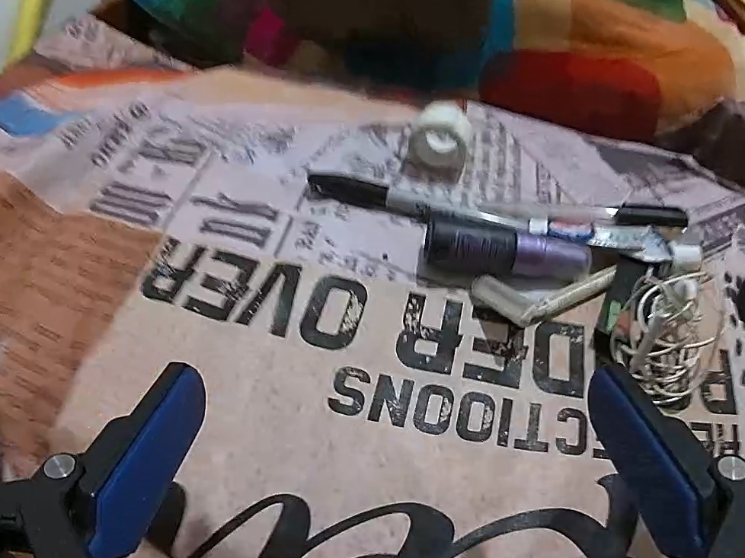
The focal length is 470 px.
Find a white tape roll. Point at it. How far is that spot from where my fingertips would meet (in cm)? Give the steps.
Where the fingertips would meet: at (394, 358), depth ≈ 13.1 cm
White tape roll: at (439, 142), depth ≈ 27.7 cm
Forward = object depth - fingertip depth = 27.7 - 13.1 = 14.6 cm
Right of the fingertips ≈ 2.6 cm
Down from the fingertips ≈ -9.1 cm
Straight-line distance = sqrt(forward^2 + right^2 + down^2) = sqrt(14.6^2 + 2.6^2 + (-9.1)^2) = 17.4 cm
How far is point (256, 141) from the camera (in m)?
0.31
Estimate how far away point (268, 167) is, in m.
0.29
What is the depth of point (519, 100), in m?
0.42
